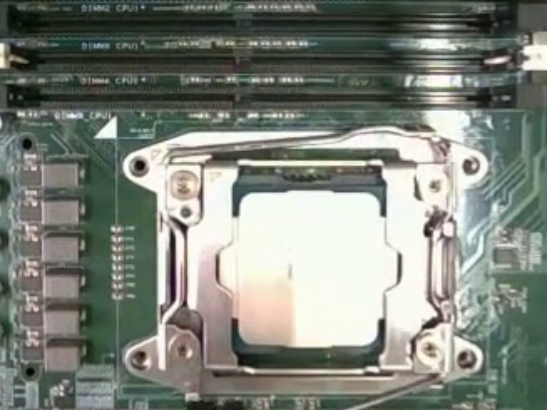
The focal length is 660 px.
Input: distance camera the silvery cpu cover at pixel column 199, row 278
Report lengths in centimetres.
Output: 18.4 cm
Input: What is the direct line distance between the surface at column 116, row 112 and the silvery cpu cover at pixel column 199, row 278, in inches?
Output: 2.0 in
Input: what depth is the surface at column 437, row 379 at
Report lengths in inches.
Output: 7.9 in
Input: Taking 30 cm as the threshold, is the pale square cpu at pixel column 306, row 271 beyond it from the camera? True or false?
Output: false
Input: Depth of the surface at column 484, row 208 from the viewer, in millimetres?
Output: 198 mm
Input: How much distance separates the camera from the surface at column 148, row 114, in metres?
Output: 0.183 m
